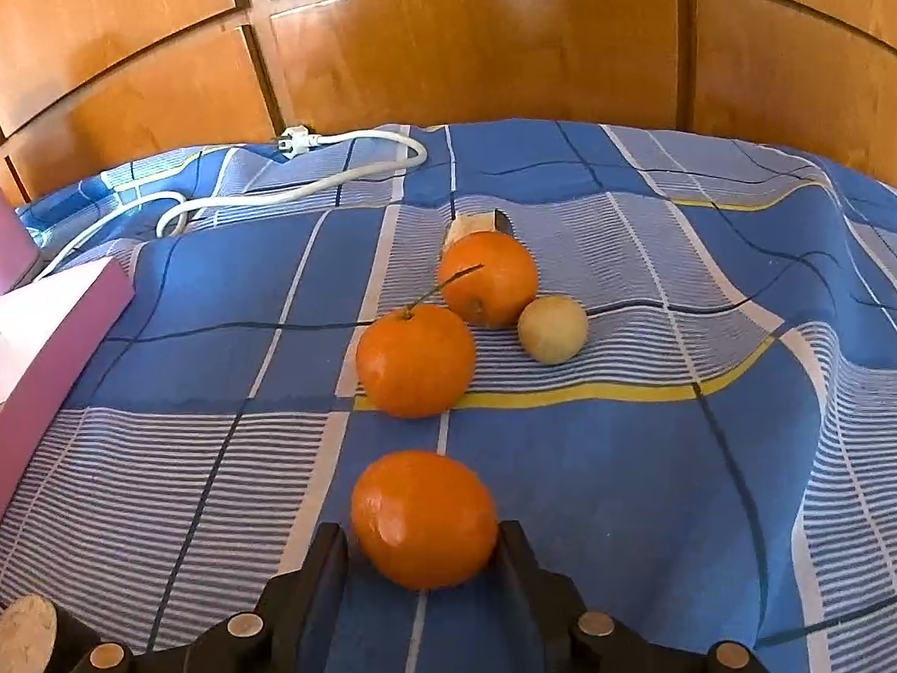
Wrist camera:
- Would the orange at <423, 516> lead if the small yellow-brown fruit at <551, 325> and the orange at <423, 516> got reeled in toward the camera together?
= yes
- If a lamp at the camera lit two equally pale objects, which would get more light, the orange at <423, 516> or the small yellow-brown fruit at <551, 325>?
= the orange
